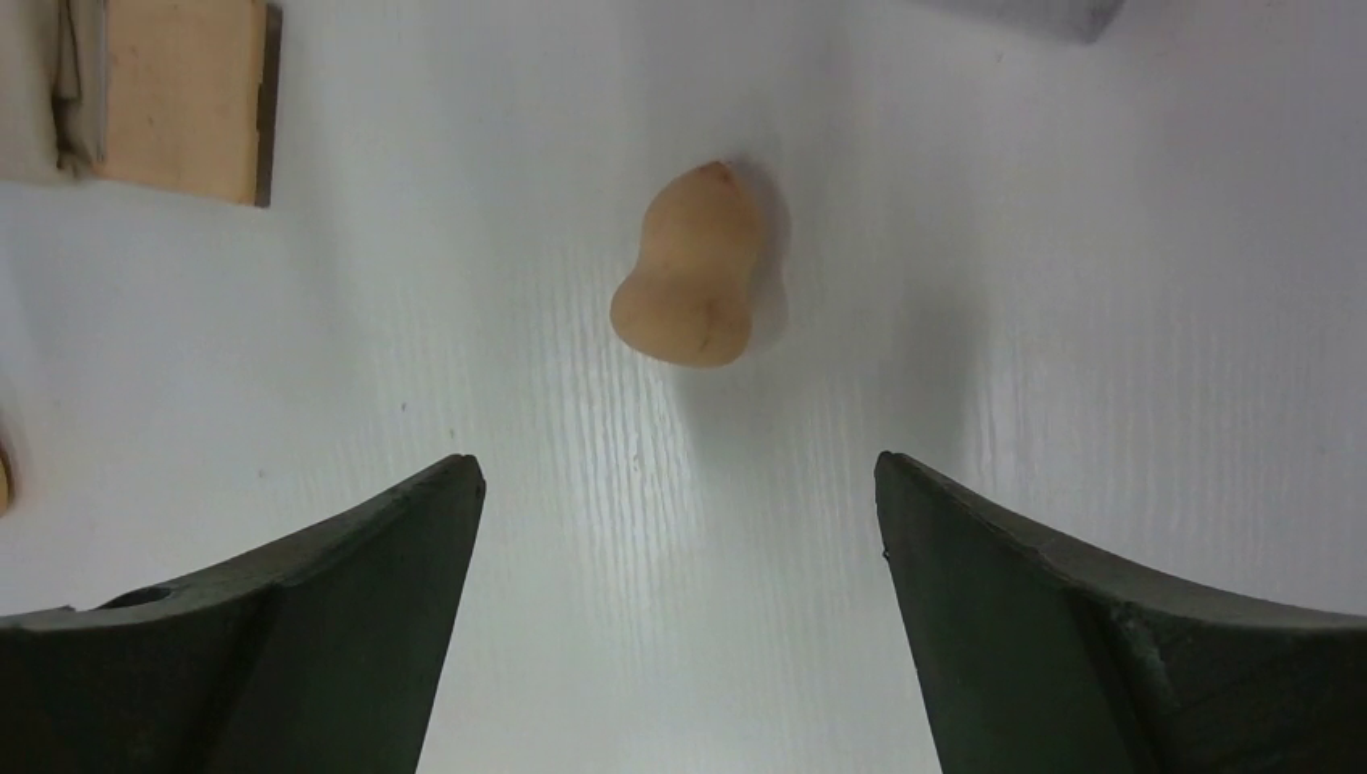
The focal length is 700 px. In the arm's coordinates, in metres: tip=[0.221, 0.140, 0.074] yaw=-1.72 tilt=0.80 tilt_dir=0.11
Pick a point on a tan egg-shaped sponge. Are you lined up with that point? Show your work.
Tan egg-shaped sponge: pixel (695, 291)
Where the gripper would land if lowered vertically: (731, 418)
Offset right in the image ≈ -0.004 m
Offset up in the image ≈ 0.038 m
Image right, in the arm's axes = (cos(yaw), sin(yaw)) = (cos(-1.72), sin(-1.72)) = (-0.149, -0.989)
Image up, in the arm's axes = (-sin(yaw), cos(yaw)) = (0.989, -0.149)
Move = offset right × image right + offset up × image up = -0.004 × (-0.149, -0.989) + 0.038 × (0.989, -0.149) = (0.038, -0.002) m
Target = tip + move = (0.221, 0.140) + (0.038, -0.002) = (0.259, 0.138) m
Length of the move = √(0.038² + (-0.002)²) = 0.038 m
Lined up (within 0.02 m)? 0.038 ≥ 0.02, so no
